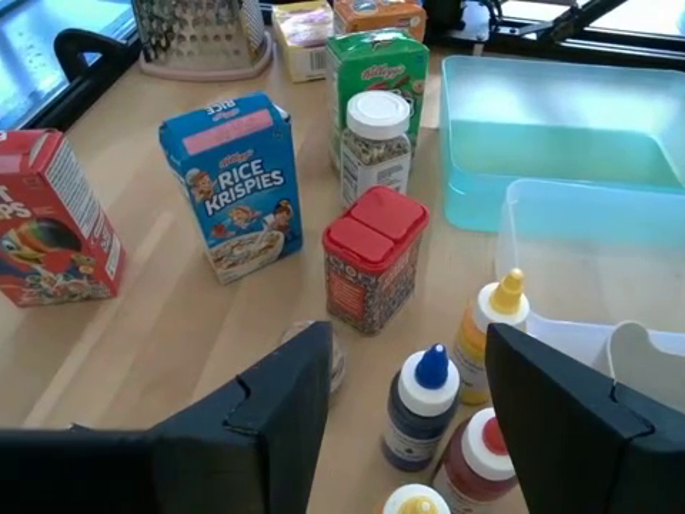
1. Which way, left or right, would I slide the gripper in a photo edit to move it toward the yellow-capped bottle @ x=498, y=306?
Right
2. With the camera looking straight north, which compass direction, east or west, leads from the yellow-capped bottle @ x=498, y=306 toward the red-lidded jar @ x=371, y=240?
West
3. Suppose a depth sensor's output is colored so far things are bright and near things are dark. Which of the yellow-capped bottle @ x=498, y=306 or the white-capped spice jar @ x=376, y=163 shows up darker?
The yellow-capped bottle
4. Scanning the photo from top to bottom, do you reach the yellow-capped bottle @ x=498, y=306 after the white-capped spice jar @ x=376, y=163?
Yes
